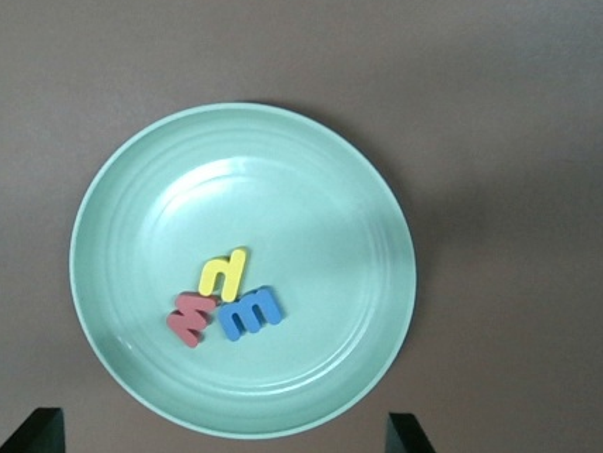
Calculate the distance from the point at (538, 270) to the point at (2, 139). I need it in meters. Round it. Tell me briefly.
Looks like 0.33m.
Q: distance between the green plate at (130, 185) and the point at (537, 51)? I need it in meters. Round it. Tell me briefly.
Roughly 0.24m.
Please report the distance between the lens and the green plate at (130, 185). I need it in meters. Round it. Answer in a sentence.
I'd estimate 0.31m.
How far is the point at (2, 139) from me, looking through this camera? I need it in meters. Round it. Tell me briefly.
Estimated at 0.32m.
